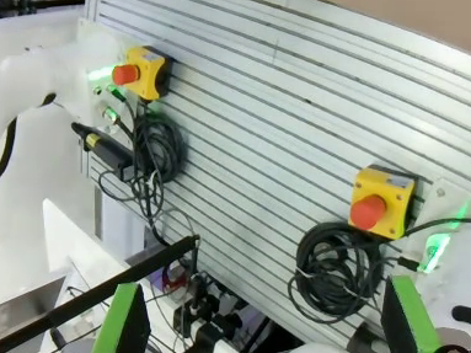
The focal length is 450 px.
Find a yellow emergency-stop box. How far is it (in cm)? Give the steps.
Position in the image: (383, 196)
Opposite edges: (353, 194), (408, 208)
Apparent size = √((408 − 353)² + (208 − 194)²) = 57 px
Real size ≈ 7.6 cm
Depth = focal length × real size ÷ apparent size = 450 × 7.6 ÷ 57 = 60.0 cm
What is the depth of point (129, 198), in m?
1.004
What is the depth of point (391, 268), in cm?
63.5
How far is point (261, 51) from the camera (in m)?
0.686
